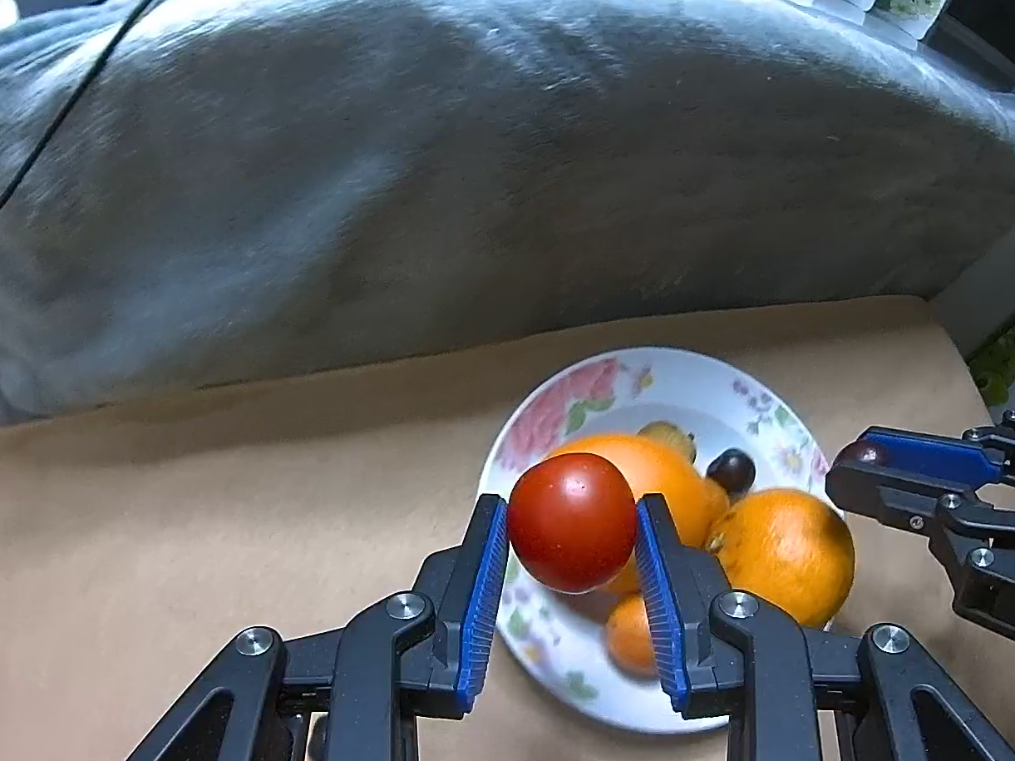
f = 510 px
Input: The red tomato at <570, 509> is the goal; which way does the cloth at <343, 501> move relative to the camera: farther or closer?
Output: Closer.
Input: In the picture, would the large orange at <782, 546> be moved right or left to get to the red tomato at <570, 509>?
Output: Left.
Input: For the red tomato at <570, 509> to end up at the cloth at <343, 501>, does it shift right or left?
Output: Left.
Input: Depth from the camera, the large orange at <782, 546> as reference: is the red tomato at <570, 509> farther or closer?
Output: Closer.
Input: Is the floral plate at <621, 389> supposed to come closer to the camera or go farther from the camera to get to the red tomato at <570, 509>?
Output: Closer.
